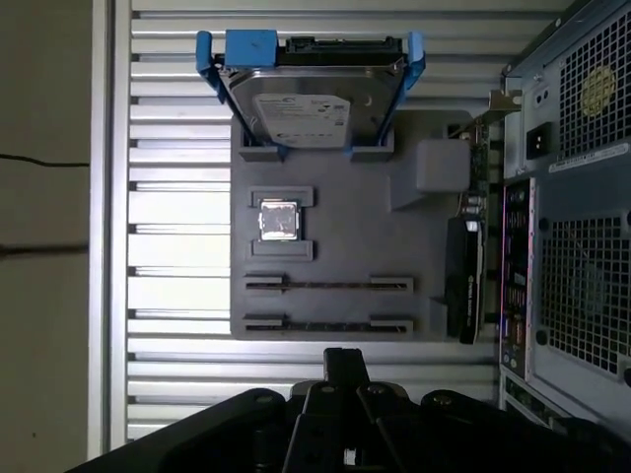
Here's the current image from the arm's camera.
**Question:** What is the depth value of the ram @ x=328, y=325? Tell me briefly.
**Answer:** About 34.5 centimeters.

**Question:** What's the 3D distance the ram @ x=328, y=325 to the grey tray @ x=414, y=245? Tell me briefly.
**Answer:** Looks like 10.4 centimeters.

**Question:** whether the grey tray @ x=414, y=245 is farther from the viewer than pixel x=86, y=50
**Answer:** No

**Question:** Please determine whether pixel x=323, y=303 is closer to the camera than pixel x=606, y=321.
**Answer:** No

**Question:** what depth is pixel x=239, y=36 at
Tell me briefly.
**Answer:** Approximately 19.7 centimeters.

**Question:** How far back from the lens is pixel x=372, y=278? Tell me briefly.
**Answer:** Around 33.2 centimeters.

